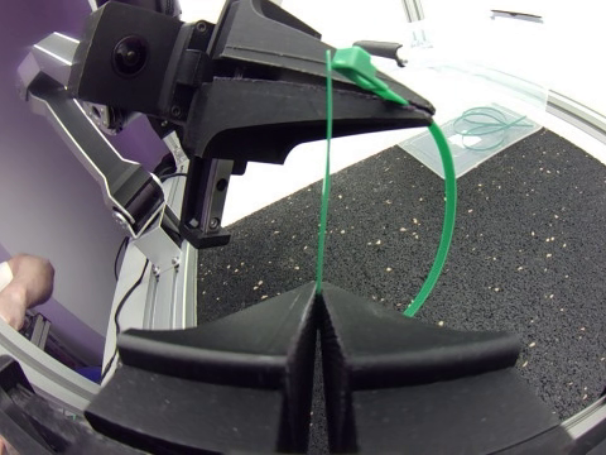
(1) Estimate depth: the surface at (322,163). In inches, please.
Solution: 18.9 inches
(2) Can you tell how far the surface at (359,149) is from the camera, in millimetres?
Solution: 479 millimetres
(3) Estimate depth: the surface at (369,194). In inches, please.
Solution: 14.7 inches
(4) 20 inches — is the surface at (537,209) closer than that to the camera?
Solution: Yes
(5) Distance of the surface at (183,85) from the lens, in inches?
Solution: 4.2 inches
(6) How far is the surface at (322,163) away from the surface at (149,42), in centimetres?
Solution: 40.2 centimetres
